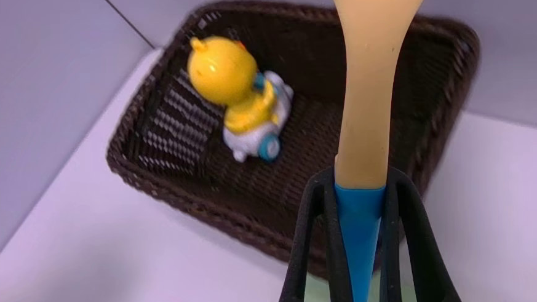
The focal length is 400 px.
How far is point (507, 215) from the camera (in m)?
0.313
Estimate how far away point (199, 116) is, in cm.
42.9
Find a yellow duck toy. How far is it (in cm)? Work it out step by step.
Position in the image: (254, 93)
Opposite edges: (213, 36), (279, 152)
Size in pixels = sqrt((279 - 213)**2 + (152 - 36)**2) = 133 px
Actual size ~ 12.3 cm
Depth = focal length * actual size / size in pixels = 400 * 12.3 / 133 = 37.0 cm
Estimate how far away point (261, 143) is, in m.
0.385
